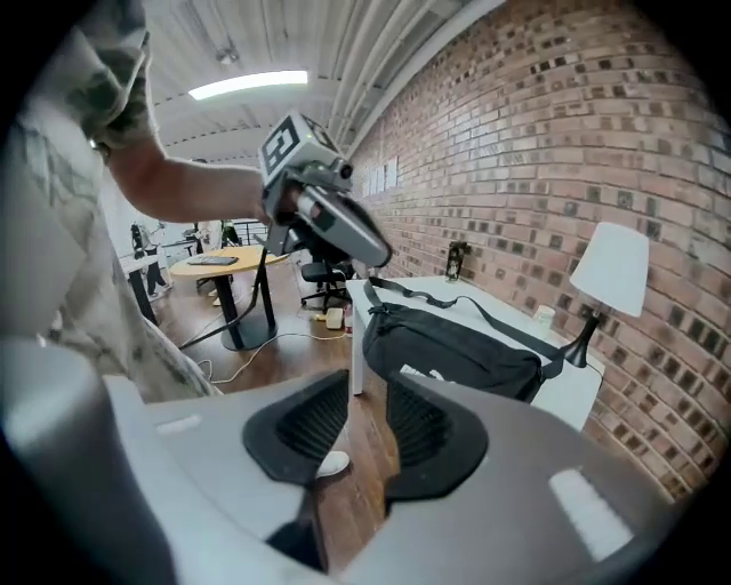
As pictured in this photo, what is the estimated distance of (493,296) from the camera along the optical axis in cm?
66.2

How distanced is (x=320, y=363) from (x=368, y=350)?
107.7cm

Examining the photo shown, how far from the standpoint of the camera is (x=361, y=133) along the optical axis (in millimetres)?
2513

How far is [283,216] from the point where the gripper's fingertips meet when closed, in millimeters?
160

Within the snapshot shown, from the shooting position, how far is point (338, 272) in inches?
72.74

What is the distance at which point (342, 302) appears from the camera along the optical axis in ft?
6.71

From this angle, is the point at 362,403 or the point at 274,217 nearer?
the point at 274,217

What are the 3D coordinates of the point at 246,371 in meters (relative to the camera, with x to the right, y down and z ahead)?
(-0.899, 0.623, 1.052)

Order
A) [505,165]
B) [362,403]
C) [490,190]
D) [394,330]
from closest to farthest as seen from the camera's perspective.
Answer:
[394,330] → [505,165] → [490,190] → [362,403]

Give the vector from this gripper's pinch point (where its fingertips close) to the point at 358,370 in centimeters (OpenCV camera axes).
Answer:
(-4.8, 43.1, 84.4)

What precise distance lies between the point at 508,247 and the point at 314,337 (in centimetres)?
153.7

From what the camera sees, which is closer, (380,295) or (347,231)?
(347,231)

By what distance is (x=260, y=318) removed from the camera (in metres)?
1.70

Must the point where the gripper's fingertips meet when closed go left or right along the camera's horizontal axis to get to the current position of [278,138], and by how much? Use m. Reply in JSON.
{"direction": "left", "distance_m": 0.081}

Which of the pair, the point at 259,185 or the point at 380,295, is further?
the point at 380,295

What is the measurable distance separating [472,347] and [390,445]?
83.1cm

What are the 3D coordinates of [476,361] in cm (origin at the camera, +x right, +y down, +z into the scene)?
(20.4, 13.8, 27.7)

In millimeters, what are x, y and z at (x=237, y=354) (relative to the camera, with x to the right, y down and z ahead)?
(-1087, 557, 1186)

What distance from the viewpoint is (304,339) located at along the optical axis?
1.47 meters

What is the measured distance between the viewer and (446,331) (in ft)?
1.15

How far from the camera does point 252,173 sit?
0.530 ft

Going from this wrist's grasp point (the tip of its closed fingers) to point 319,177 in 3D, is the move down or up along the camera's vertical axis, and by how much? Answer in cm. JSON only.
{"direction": "up", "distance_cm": 16.5}

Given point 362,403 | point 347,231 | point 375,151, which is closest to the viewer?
point 347,231

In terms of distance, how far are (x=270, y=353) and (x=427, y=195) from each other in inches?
67.04

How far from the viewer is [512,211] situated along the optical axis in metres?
0.54

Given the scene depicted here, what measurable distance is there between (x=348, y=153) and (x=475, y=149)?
4092 mm

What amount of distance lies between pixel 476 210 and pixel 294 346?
1.59m
